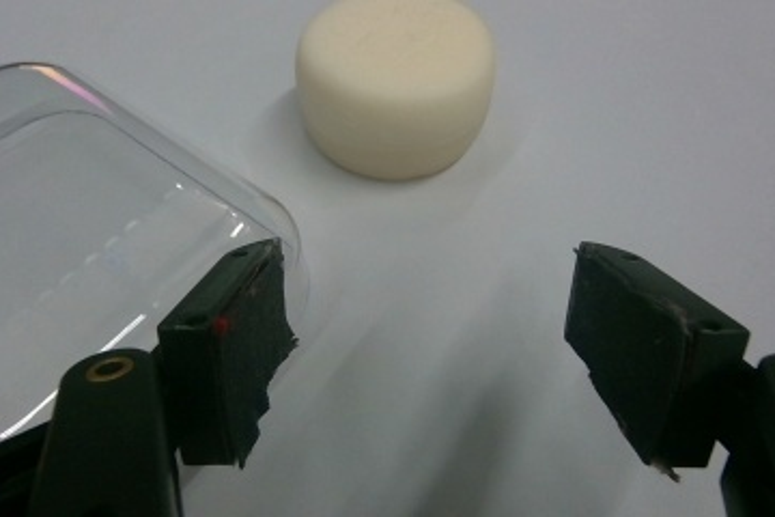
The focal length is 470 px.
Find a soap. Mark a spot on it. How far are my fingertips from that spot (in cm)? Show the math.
Where the fingertips would meet: at (425, 289), depth: about 11.4 cm
Soap: at (395, 82), depth: about 13.3 cm
Forward = object depth - fingertip depth = 13.3 - 11.4 = 1.9 cm
Right of the fingertips: about -0.7 cm
Down from the fingertips: about -5.8 cm
Distance = sqrt(forward^2 + right^2 + down^2) = sqrt(1.9^2 + (-0.7)^2 + (-5.8)^2) = 6.1 cm
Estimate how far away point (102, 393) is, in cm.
6.1
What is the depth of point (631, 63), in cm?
20.5
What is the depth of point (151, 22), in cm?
21.2
